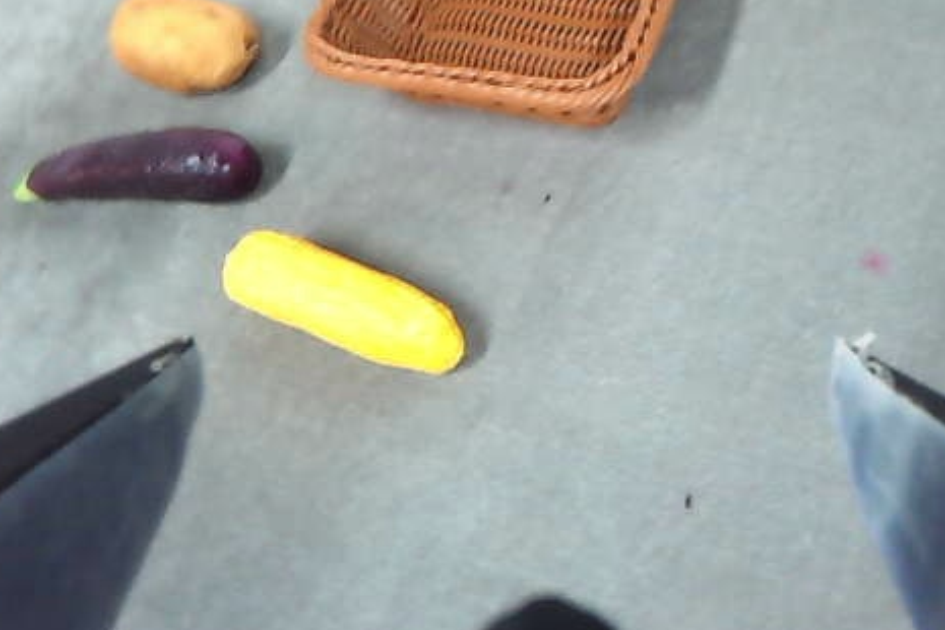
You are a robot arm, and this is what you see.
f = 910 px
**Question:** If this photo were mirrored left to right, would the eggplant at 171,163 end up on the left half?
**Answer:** No

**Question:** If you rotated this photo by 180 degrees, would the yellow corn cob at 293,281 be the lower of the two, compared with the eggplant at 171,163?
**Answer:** No

